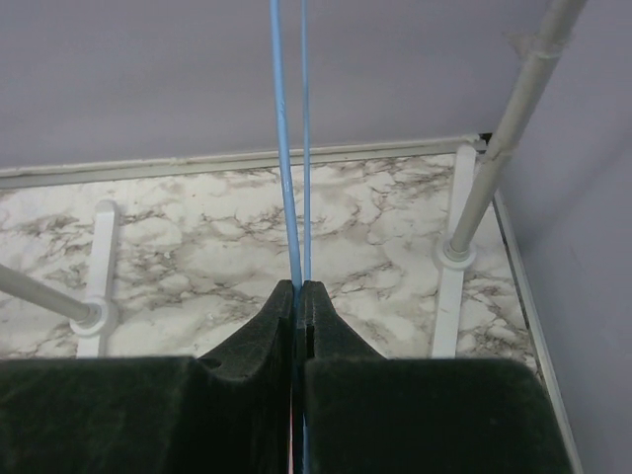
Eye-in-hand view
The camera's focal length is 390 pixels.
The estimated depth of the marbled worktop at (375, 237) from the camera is 595 mm.
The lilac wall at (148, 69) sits 507 mm from the camera.
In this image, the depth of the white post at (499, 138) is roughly 330 mm.
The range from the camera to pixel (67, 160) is 669 mm.
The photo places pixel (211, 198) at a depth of 634 mm.
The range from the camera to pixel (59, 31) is 450 mm.
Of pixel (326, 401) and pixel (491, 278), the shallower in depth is pixel (326, 401).
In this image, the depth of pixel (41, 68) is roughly 496 mm.
